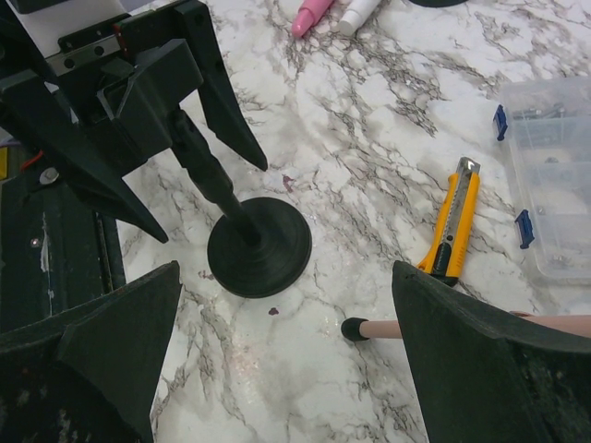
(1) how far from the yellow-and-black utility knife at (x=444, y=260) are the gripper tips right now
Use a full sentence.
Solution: The yellow-and-black utility knife at (x=444, y=260) is located 0.214 meters from the end effector's fingertips.
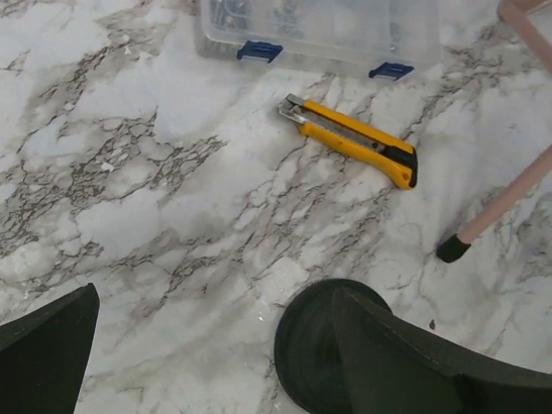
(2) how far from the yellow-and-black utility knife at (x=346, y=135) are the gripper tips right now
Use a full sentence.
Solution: The yellow-and-black utility knife at (x=346, y=135) is located 0.236 meters from the end effector's fingertips.
